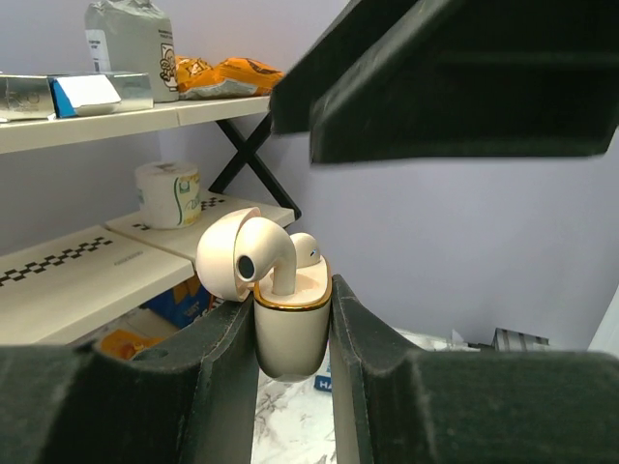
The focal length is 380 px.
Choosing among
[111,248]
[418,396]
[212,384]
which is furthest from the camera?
[111,248]

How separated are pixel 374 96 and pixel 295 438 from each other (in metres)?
0.551

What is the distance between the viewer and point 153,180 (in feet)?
1.964

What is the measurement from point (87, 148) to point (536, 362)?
759mm

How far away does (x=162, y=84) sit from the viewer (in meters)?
0.530

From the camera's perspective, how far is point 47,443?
1.31 inches

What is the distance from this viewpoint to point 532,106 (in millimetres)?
98

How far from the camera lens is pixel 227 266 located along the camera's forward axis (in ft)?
0.321

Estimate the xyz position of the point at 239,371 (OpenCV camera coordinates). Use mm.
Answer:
(-19, 35, 98)

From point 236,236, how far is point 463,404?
3.03 inches

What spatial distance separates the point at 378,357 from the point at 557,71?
0.085 m

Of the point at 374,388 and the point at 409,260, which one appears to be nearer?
the point at 374,388

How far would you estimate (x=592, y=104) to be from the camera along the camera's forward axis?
0.098m

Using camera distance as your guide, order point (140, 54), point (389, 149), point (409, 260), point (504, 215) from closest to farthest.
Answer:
1. point (389, 149)
2. point (140, 54)
3. point (504, 215)
4. point (409, 260)

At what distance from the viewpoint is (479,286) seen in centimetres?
71.7

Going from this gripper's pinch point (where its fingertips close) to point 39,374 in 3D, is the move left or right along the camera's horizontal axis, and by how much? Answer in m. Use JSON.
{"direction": "left", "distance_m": 0.018}

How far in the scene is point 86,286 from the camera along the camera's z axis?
468mm

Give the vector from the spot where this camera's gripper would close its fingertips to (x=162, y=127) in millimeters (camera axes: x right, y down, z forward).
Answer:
(-164, -144, 281)

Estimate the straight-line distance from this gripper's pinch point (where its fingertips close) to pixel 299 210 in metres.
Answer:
0.576

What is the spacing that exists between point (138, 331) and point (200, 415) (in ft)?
2.379

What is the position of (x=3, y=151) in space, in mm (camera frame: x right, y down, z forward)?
(-256, -71, 311)

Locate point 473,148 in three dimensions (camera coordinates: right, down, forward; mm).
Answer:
(42, -23, 98)

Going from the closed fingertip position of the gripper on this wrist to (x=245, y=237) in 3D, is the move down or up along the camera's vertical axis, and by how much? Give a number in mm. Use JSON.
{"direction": "up", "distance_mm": 19}

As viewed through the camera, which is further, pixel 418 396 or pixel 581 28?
pixel 581 28

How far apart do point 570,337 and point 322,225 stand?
1.677 feet

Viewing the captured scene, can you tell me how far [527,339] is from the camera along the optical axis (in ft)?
2.346

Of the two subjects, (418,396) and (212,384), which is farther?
(212,384)
